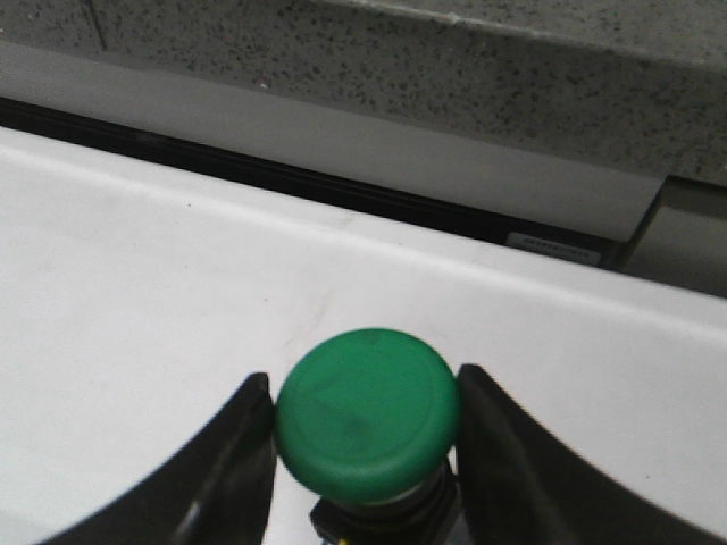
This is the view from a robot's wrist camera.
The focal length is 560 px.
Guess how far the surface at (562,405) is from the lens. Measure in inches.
Roughly 7.7 in.
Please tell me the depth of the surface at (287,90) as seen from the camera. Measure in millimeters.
Roughly 211 mm.
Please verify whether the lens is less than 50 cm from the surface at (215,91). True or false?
True.
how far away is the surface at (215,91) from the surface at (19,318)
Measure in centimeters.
Roughly 12.0 cm.
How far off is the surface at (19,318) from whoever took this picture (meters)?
Roughly 0.213 m.
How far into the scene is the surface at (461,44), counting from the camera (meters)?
Roughly 0.179 m.
